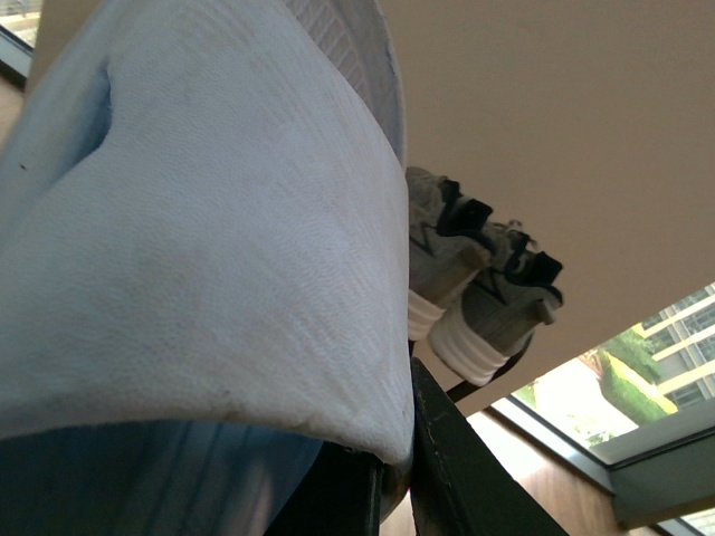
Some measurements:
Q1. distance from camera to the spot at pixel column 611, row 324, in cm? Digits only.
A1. 52.2

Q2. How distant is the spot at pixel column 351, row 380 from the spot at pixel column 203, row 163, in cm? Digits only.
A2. 4.0

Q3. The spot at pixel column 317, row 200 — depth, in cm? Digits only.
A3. 7.3

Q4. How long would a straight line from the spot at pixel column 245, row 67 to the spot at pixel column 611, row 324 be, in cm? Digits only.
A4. 55.4

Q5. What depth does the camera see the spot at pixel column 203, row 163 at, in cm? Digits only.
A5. 6.8

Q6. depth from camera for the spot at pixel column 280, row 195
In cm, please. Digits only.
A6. 6.9

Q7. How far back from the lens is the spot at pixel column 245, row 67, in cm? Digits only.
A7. 8.0

